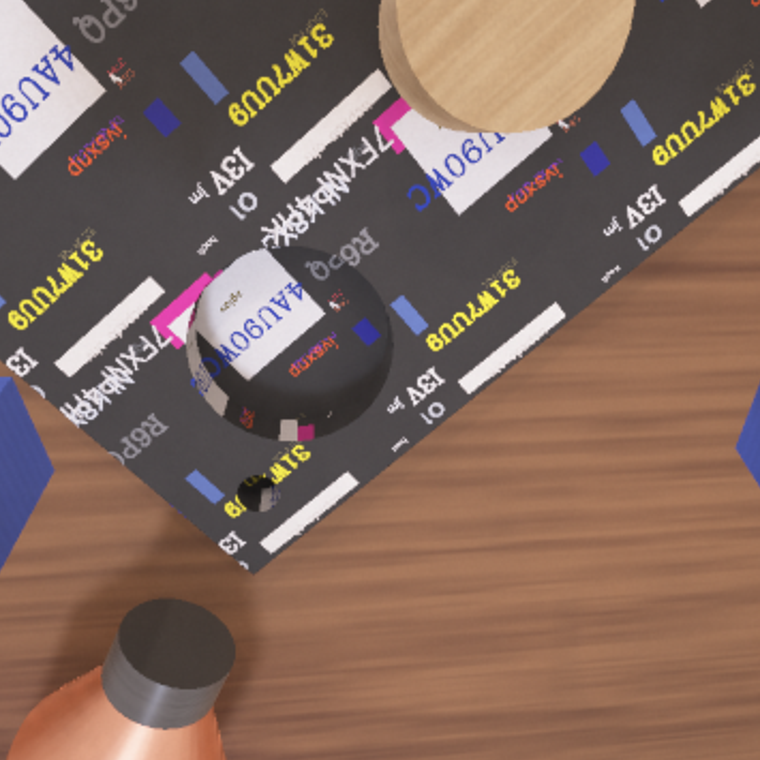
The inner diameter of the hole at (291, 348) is 0.049 m.
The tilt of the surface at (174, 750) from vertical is 47°.
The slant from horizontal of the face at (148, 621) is 90°.
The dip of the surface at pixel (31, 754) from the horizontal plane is 70°.
